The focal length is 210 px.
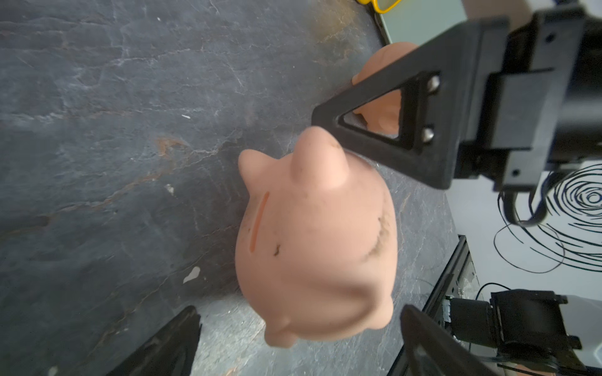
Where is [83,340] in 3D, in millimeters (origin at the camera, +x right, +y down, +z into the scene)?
(-104, 68, 101)

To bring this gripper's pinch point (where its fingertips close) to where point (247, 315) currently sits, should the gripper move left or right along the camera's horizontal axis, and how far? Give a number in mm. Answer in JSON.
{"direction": "left", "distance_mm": 38}

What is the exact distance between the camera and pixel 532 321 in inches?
10.99

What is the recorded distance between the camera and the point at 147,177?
0.13 m

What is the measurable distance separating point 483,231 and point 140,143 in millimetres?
753

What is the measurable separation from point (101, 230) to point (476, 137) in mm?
192

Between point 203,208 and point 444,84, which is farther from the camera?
point 203,208

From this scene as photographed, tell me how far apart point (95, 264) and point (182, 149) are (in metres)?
0.08

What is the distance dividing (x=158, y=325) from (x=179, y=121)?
123 millimetres

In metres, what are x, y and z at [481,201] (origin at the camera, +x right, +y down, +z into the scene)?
(0.483, 0.027, 0.556)

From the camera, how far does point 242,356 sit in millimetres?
147

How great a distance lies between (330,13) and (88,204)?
1.291 ft

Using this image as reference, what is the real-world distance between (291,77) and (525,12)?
193 mm

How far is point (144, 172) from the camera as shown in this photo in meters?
0.13

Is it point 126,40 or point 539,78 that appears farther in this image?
point 126,40

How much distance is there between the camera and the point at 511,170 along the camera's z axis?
8.8 centimetres

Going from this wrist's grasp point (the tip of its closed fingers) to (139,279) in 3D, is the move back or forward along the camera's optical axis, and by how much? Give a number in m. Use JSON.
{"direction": "forward", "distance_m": 0.024}

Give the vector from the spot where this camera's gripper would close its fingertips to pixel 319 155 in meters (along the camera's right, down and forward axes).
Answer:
(0.010, -0.065, 0.002)

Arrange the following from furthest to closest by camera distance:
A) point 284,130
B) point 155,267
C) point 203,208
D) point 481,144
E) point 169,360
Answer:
point 284,130, point 203,208, point 155,267, point 481,144, point 169,360

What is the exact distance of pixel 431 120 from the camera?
0.325 ft

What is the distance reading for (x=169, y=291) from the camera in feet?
0.42

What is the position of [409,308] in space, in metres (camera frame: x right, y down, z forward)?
(0.047, 0.047, 0.089)

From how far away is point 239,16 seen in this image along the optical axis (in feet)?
0.69

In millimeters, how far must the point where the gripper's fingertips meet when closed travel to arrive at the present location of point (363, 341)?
188

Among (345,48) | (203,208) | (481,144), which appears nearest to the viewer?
(481,144)

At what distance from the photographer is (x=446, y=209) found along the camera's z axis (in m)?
0.55
